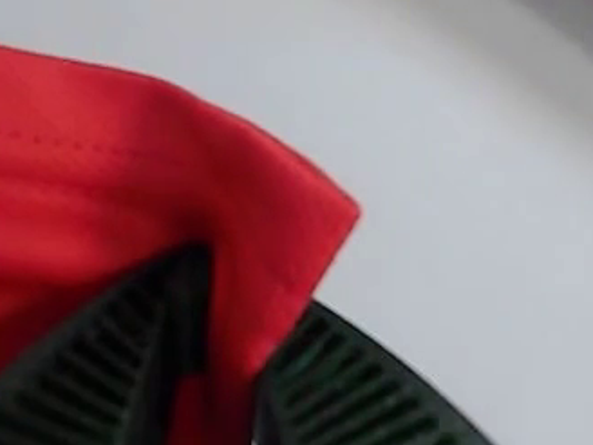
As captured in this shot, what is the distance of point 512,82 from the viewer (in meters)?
0.228

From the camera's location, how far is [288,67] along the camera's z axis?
22.0cm

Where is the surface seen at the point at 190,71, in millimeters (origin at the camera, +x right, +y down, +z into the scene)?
(-28, -40, 215)

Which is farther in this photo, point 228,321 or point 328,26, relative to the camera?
point 328,26

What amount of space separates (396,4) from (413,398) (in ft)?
0.469

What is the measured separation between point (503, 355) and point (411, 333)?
0.030 metres

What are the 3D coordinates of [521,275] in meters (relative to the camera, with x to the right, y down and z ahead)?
(0.066, 0.015, 0.243)

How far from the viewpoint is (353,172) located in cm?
22.8

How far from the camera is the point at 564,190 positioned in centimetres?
23.8

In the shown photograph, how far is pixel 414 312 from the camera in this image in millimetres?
241

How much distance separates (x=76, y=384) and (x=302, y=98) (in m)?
0.135

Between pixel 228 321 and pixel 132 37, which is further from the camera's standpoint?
pixel 132 37

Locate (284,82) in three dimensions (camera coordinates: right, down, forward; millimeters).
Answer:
(-3, -38, 221)

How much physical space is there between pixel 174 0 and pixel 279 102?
39 mm

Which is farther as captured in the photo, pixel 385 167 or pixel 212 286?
pixel 385 167

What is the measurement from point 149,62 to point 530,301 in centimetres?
13.0

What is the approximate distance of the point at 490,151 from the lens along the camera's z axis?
23.3 centimetres

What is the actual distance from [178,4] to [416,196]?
8.5cm

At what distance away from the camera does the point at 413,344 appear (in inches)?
9.56

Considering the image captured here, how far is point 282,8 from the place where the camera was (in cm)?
21.6

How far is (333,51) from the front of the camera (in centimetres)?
22.0
